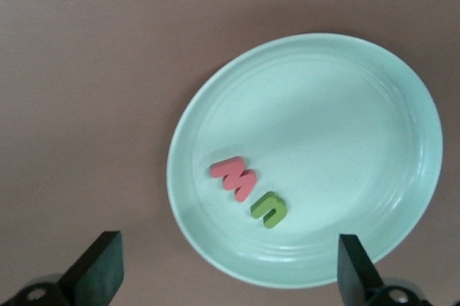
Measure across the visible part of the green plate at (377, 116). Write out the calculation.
True size ≈ 19.4 cm
Edge pixels: (175, 220), (432, 100)
Size in pixels = √((432 - 175)² + (220 - 100)²) = 284 px
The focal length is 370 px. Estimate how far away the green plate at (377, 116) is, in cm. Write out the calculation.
Distance from the camera = focal length × true size / size in pixels = 370 × 19.4 / 284 = 25.3 cm
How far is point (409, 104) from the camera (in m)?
0.260
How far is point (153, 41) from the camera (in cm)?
24.1
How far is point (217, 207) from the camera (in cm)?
27.4
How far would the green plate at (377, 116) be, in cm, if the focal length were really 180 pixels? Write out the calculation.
Distance from the camera = focal length × true size / size in pixels = 180 × 19.4 / 284 = 12.3 cm
